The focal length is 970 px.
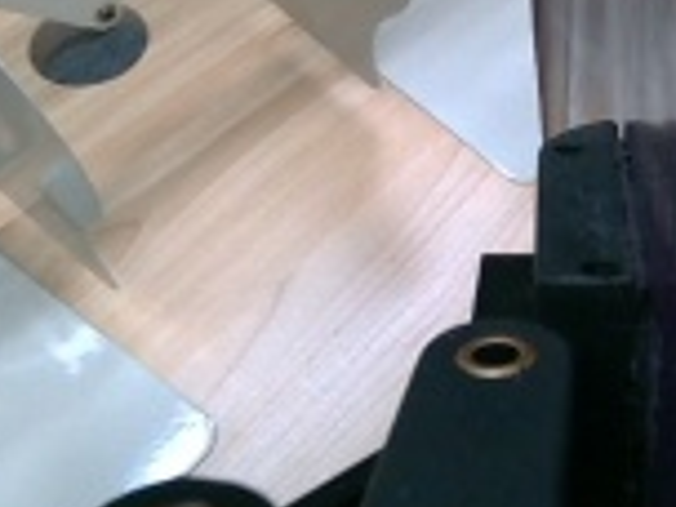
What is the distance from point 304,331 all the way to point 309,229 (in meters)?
0.044

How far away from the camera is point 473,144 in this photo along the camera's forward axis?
0.411m

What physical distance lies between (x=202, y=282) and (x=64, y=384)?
2.27 inches

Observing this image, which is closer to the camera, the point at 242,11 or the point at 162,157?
the point at 162,157

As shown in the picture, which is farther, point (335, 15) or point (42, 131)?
point (335, 15)

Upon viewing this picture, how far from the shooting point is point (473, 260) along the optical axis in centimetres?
38.4

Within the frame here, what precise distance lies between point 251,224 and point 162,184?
0.136 feet

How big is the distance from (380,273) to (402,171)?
1.91 inches

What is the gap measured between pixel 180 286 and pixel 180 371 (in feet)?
0.112

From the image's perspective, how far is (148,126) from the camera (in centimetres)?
42.9

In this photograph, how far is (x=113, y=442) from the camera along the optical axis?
0.362 meters

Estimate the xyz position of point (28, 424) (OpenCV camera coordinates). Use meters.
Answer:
(-0.102, 0.057, 0.368)

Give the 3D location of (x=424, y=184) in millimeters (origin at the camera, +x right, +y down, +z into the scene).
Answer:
(36, -29, 404)

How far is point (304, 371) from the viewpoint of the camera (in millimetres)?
370

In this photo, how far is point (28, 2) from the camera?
14.11 inches

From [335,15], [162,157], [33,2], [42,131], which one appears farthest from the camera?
[162,157]

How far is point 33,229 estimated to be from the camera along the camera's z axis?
0.410 metres

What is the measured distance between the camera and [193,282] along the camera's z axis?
15.40 inches

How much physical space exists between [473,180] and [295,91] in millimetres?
90

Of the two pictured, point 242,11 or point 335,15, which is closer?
point 335,15

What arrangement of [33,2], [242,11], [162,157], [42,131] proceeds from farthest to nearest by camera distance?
[242,11]
[162,157]
[33,2]
[42,131]

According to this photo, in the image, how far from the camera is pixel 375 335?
373 mm

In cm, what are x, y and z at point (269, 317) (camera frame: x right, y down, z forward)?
(-2.4, 2.3, 38.1)
